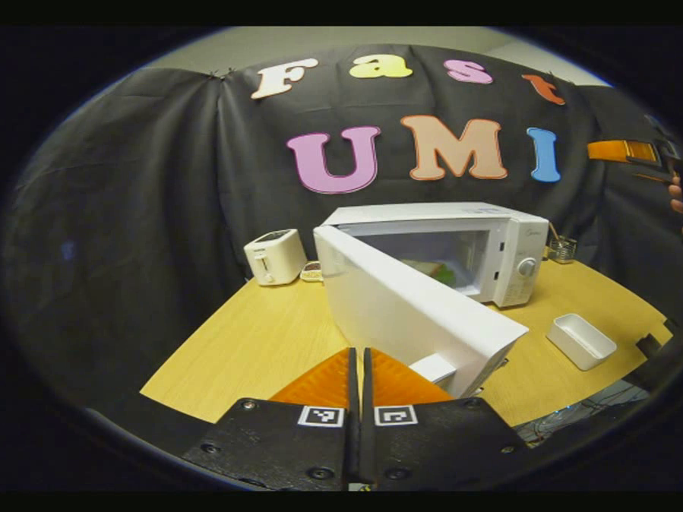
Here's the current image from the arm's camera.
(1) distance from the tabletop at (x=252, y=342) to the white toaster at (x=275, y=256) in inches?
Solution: Estimated: 11.6 inches.
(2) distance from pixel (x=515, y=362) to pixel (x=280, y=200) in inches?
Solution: Estimated: 32.8 inches.
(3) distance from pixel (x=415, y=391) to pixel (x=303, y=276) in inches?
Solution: Estimated: 25.4 inches.
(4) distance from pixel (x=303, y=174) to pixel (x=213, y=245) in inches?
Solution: Estimated: 17.1 inches.
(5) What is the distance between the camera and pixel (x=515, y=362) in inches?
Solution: The camera is 11.1 inches from pixel (x=515, y=362).
